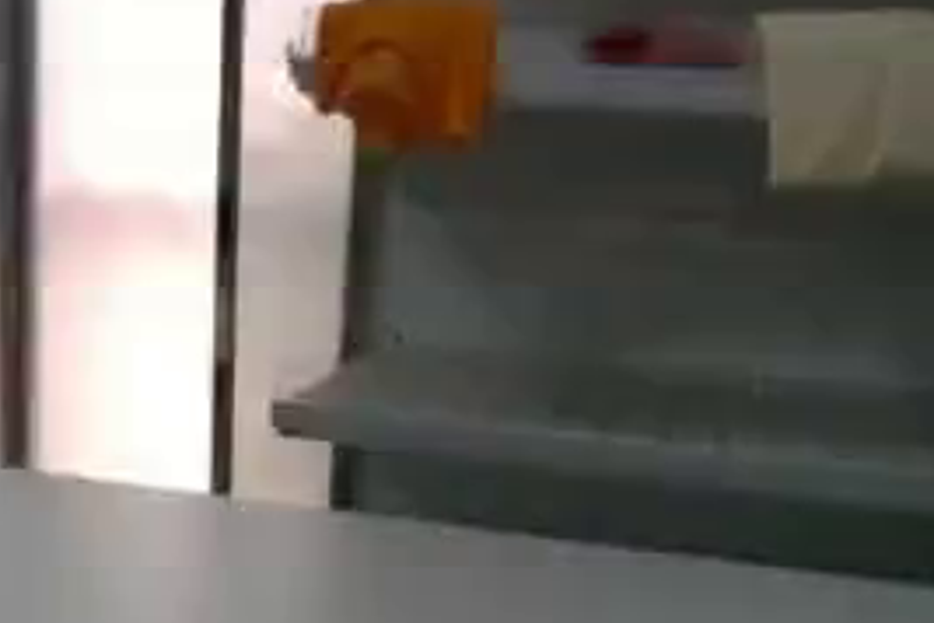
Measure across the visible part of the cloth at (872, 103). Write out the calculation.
Physical size ≈ 15.1 cm
Opposite edges: (872, 12), (872, 180)
Size in pixels = 180 - 12 = 168 px
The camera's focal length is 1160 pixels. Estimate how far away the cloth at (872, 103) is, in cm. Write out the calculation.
Distance from the camera = focal length * physical size / size in pixels = 1160 * 15.1 / 168 = 104.3 cm
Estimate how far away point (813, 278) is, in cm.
144.7
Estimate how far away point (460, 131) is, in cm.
113.9
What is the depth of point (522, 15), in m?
1.500
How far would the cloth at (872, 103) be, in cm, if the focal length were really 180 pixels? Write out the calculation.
Distance from the camera = focal length * physical size / size in pixels = 180 * 15.1 / 168 = 16.2 cm
